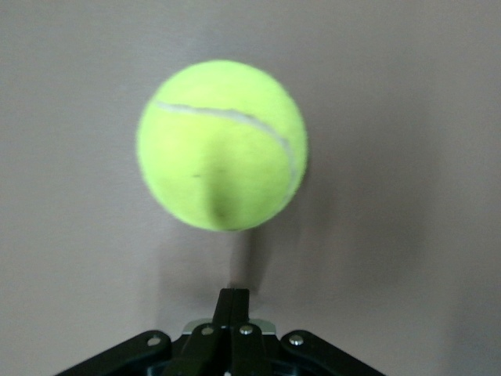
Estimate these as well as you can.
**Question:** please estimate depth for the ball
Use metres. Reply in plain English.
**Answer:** The distance between the camera and the ball comes out to 0.098 m.

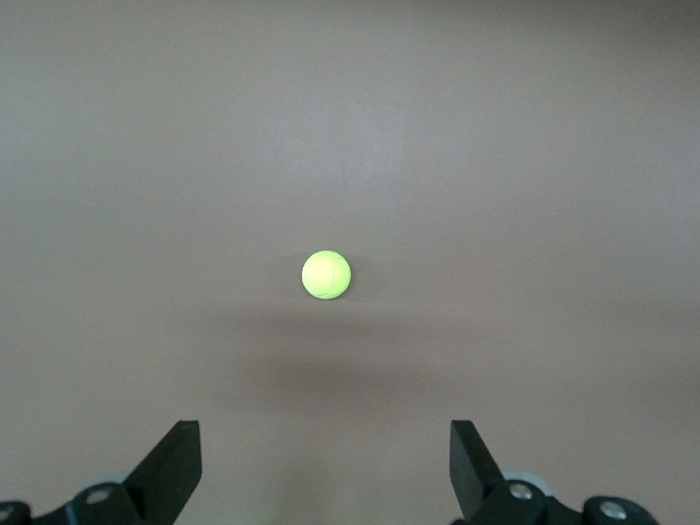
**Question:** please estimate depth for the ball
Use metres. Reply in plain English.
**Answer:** The distance between the camera and the ball comes out to 0.559 m.

